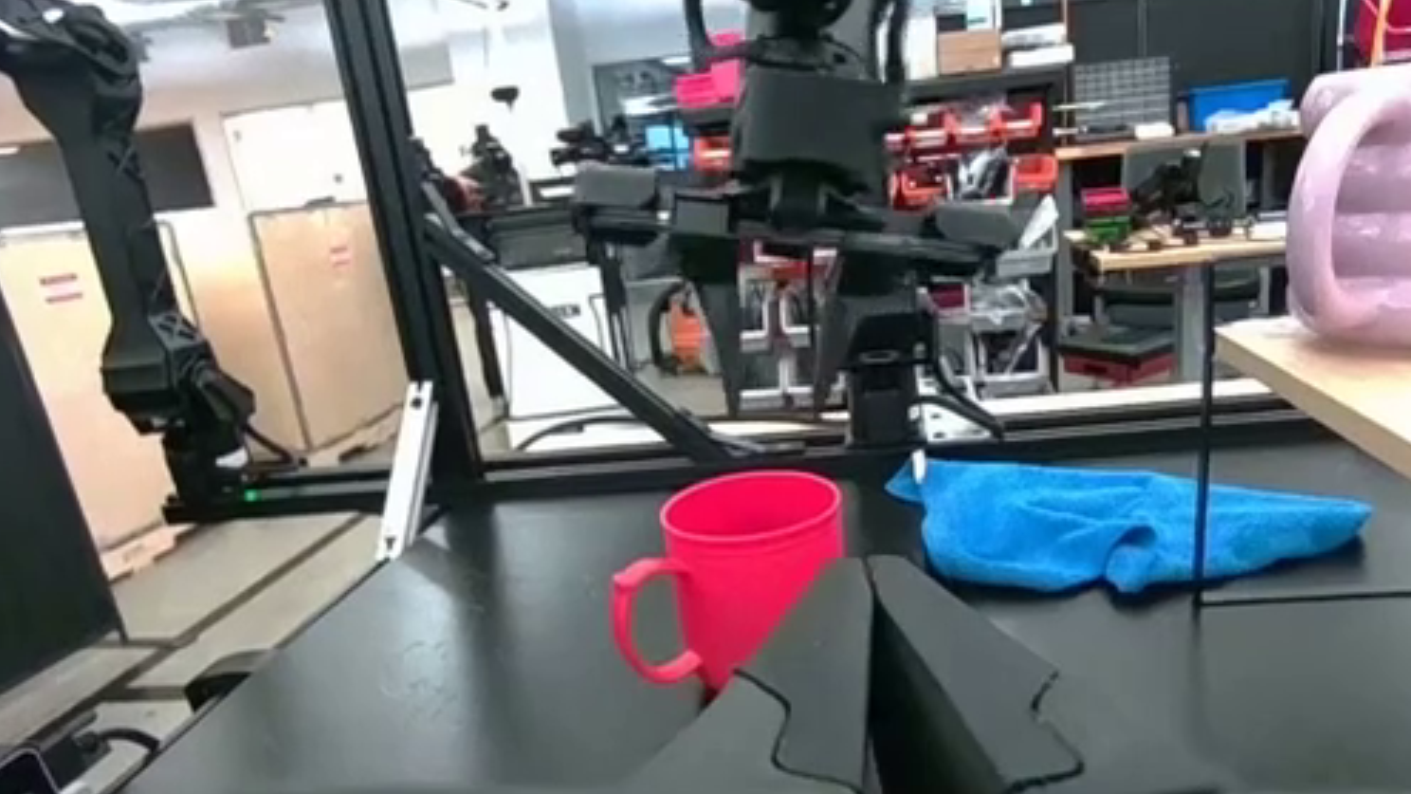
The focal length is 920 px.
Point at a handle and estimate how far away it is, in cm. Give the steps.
Location: (1332, 305)
Endpoints: (1325, 331), (1347, 96)
Size in the image = √((1347 − 1325)² + (331 − 96)²) = 236 px
Physical size ≈ 8.5 cm
Depth = focal length × physical size ÷ size in the image = 920 × 8.5 ÷ 236 = 33.1 cm
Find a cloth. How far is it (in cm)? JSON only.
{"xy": [1031, 527], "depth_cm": 57.3}
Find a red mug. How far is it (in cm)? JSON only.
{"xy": [758, 505], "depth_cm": 48.4}
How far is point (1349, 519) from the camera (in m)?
0.523
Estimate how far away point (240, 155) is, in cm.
403.9
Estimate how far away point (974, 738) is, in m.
0.063
